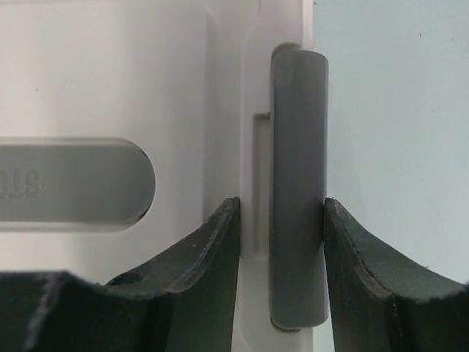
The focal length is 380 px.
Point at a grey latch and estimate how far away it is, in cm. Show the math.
Position in the image: (299, 305)
Endpoints: (299, 50), (299, 327)
Size in the image = 327 − 50 = 277 px
Physical size ≈ 10.8 cm
Distance from the camera = focal length × physical size ÷ size in the image = 380 × 10.8 ÷ 277 = 14.8 cm
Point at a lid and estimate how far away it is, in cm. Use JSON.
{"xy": [120, 49], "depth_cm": 16.3}
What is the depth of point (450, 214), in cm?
29.0
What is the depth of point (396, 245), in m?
0.292
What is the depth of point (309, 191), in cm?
15.0
